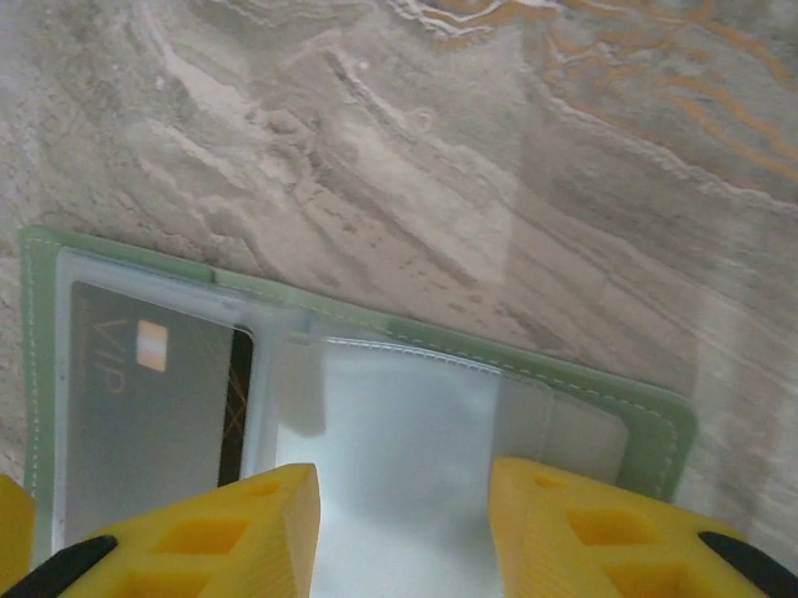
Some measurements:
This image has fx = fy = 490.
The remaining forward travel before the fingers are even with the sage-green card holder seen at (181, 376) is 3 centimetres.
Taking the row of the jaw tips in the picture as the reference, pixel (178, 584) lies below it.
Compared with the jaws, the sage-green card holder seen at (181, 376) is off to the left.
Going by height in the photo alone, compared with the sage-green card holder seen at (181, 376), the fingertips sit lower.
